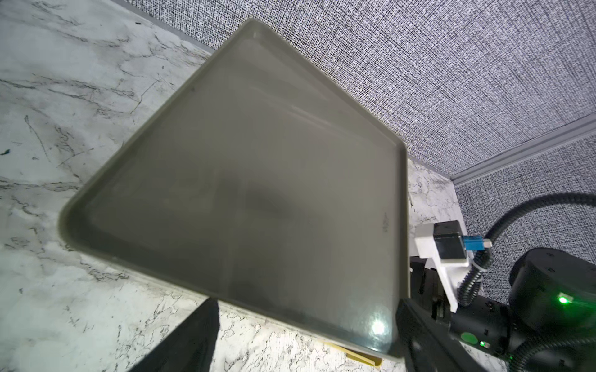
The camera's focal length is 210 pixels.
What's the approach-axis offset to the smooth grey lid at (247, 200) from the fingertips? Tell me briefly.
0.047 m along the approach axis.
Would you say the end effector should go up or down, in its camera view, to point directly at the smooth grey lid at (247, 200)? Tell me briefly.
Up in the wrist-cam view.
Work out how far left or right the smooth grey lid at (247, 200) is from the claw. Tell me briefly.
Roughly 0.033 m to the left.
